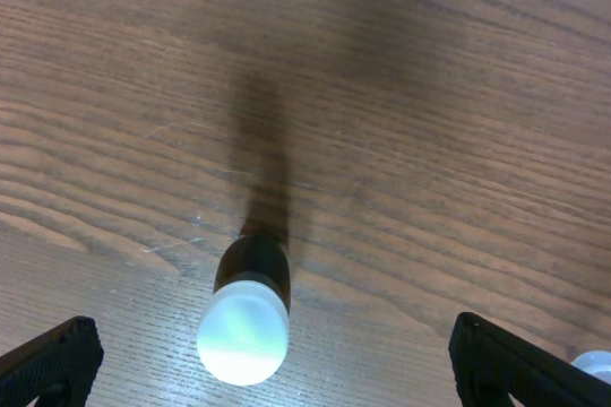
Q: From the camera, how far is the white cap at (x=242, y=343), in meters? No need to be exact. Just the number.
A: 0.11
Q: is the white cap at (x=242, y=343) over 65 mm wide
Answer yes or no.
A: no
